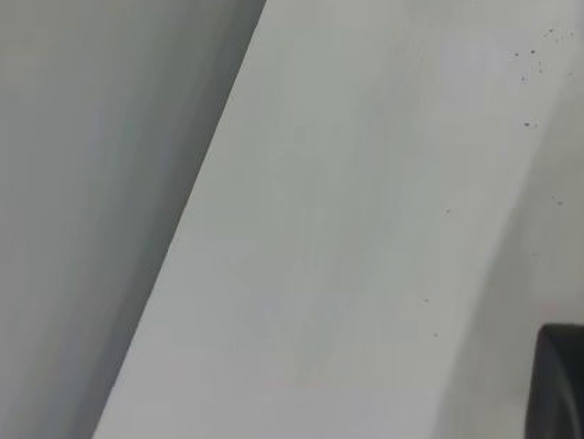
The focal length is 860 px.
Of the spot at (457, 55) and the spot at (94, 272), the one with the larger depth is the spot at (94, 272).
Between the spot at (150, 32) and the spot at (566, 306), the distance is 37 cm.
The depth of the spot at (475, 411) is 52 cm.
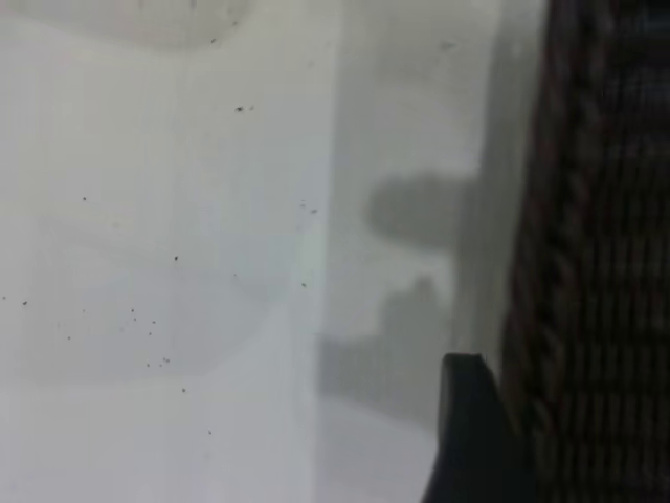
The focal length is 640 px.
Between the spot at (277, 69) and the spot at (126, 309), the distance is 13 cm.
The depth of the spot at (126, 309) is 29 cm.
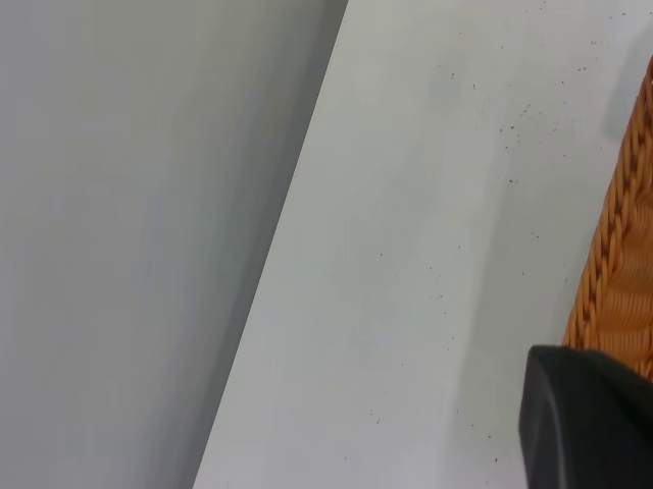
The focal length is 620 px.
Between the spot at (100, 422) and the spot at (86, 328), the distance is 10 cm.
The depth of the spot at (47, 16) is 48 cm.
